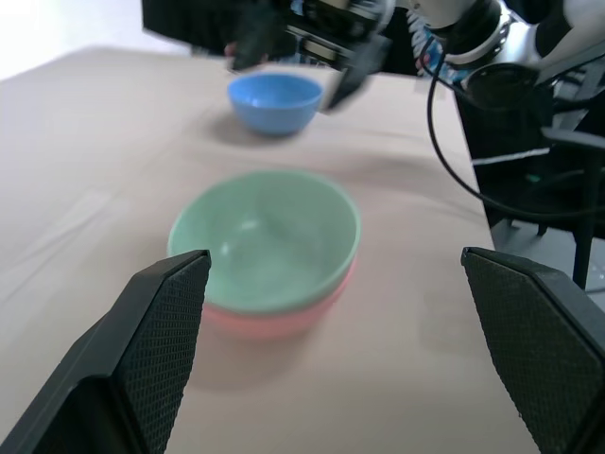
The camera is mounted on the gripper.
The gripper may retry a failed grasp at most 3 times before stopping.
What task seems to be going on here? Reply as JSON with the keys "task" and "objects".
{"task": "stacking bowls", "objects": ["green bowl", "pink bowl", "blue bowl"]}
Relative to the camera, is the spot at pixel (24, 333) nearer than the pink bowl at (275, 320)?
no
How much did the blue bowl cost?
Can't tell from the photo.
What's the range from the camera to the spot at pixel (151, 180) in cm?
around 42.2 cm
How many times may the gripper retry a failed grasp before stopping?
It may retry at most 3 times.
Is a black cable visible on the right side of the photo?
Yes, it is.
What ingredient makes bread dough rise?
Usually yeast.
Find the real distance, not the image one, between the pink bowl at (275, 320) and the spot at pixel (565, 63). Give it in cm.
around 35.2 cm
